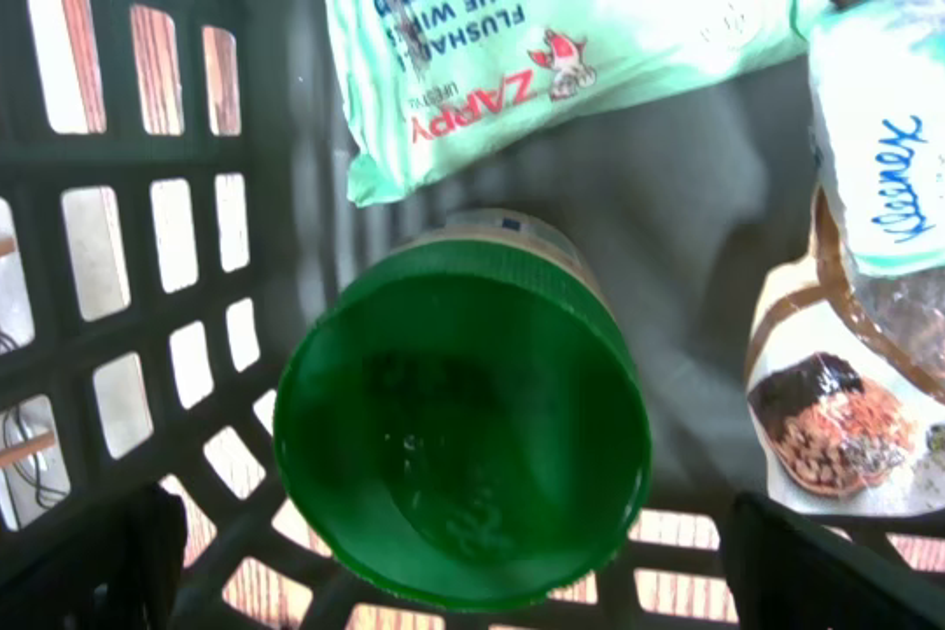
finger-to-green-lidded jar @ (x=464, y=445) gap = 1.3 centimeters
